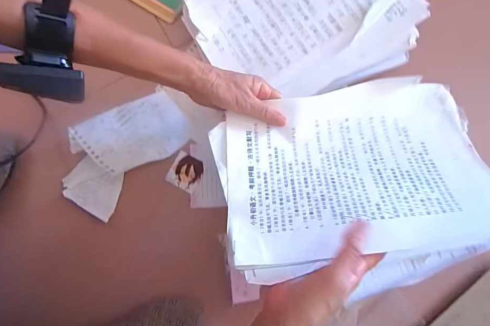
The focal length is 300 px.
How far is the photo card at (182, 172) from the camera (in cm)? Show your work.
Endpoints: (194, 146), (173, 184)
True span ≈ 6.6 cm
Apparent span = √((194 − 173)² + (184 − 146)²) = 43 px
Depth = focal length × true span / apparent span = 300 × 6.6 / 43 = 46.0 cm
